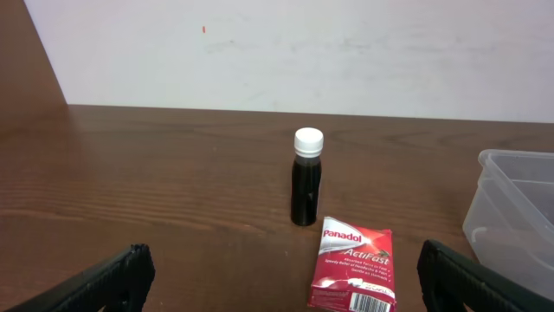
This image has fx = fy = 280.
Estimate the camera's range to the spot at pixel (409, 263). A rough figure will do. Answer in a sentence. Judging by eye, the spot at pixel (409, 263) is 29 cm from the camera.
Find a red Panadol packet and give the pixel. (354, 264)
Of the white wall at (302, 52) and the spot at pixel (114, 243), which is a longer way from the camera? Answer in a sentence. Of the white wall at (302, 52) and the spot at pixel (114, 243), the one sitting further away is the white wall at (302, 52).
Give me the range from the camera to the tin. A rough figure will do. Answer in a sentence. This photo doesn't show any tin.
